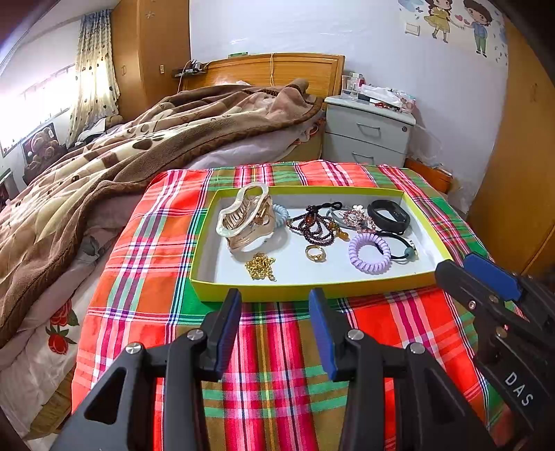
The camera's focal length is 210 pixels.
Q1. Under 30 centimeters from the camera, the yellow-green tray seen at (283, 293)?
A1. Yes.

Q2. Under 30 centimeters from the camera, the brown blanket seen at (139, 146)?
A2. No.

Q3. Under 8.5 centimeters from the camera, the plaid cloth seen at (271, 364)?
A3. No.

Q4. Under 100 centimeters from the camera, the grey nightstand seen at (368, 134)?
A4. Yes.

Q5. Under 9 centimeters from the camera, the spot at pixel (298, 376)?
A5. No.

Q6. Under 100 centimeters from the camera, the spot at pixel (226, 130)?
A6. Yes.

